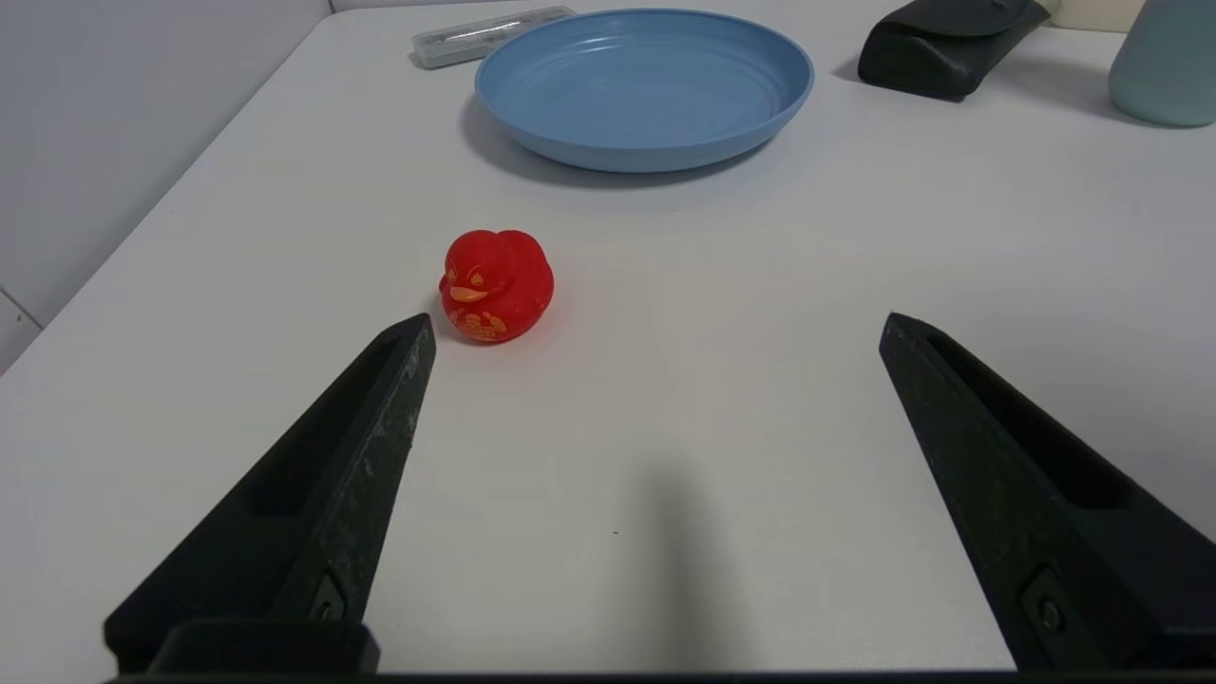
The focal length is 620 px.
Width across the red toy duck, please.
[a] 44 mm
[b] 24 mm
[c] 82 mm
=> a
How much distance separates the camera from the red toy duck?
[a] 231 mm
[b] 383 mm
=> a
